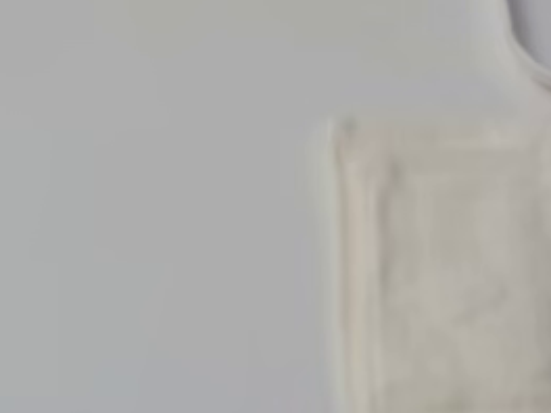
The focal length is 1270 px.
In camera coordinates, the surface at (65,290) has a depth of 18 inches.
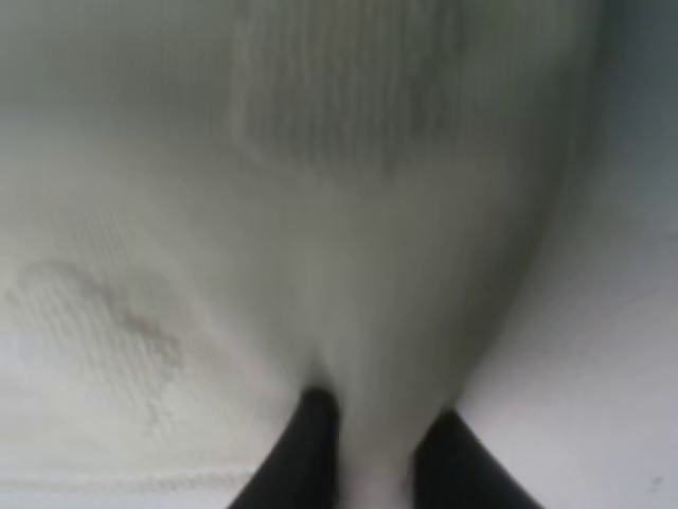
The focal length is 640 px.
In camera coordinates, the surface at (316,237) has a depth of 4 inches.
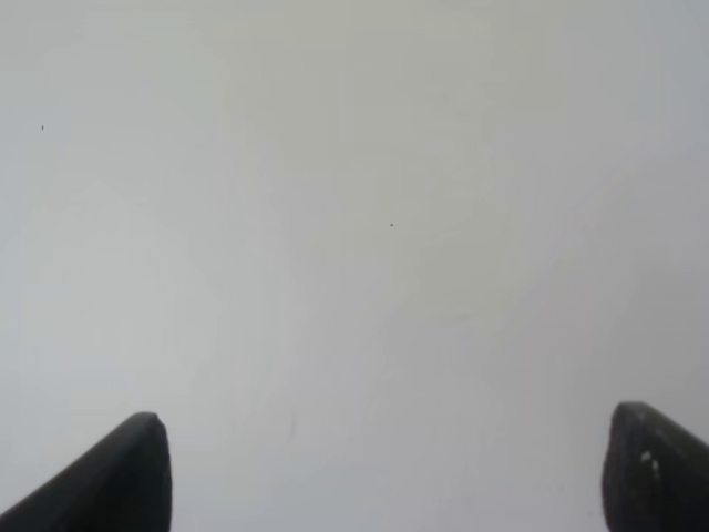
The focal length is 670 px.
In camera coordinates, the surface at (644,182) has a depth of 14 inches.
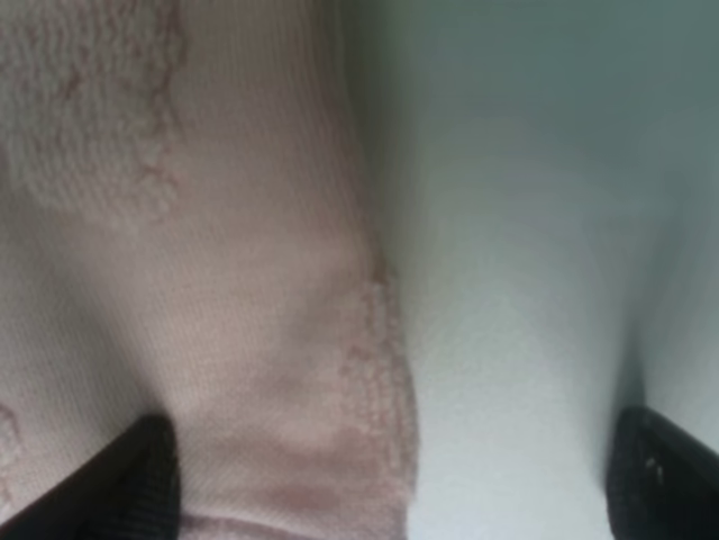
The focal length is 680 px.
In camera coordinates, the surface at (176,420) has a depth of 4 inches.
